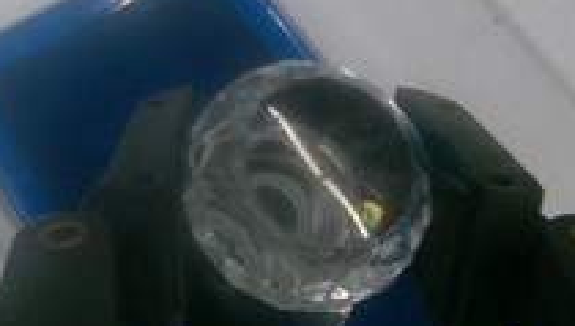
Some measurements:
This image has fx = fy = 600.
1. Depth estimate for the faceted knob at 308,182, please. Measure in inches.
3.4
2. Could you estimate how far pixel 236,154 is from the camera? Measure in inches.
3.4
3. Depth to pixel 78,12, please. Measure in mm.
144
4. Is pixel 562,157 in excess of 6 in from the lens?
Yes
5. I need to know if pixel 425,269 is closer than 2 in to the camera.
No
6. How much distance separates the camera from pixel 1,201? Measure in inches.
5.3
